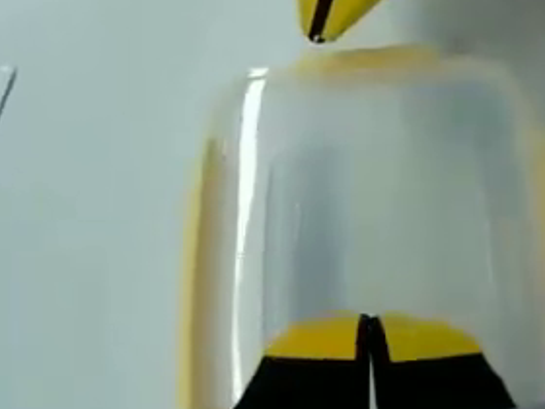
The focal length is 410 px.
(1) Depth of the spot at pixel 413,14 from the viewer?
[A] 15.4 centimeters [B] 25.5 centimeters
Solution: [B] 25.5 centimeters
(2) Depth of the spot at pixel 475,275 from the viewer?
[A] 40.9 centimeters [B] 86.4 centimeters [C] 19.3 centimeters
Solution: [C] 19.3 centimeters
(3) Depth of the spot at pixel 259,82 from the viewer?
[A] 3.6 centimeters [B] 13.7 centimeters [C] 26.6 centimeters [D] 7.0 centimeters
Solution: [C] 26.6 centimeters
(4) Depth of the spot at pixel 277,191 from the viewer?
[A] 44.0 centimeters [B] 23.7 centimeters
Solution: [B] 23.7 centimeters
(5) Depth of the spot at pixel 261,238 from the viewer?
[A] 23.1 centimeters [B] 12.9 centimeters
Solution: [A] 23.1 centimeters
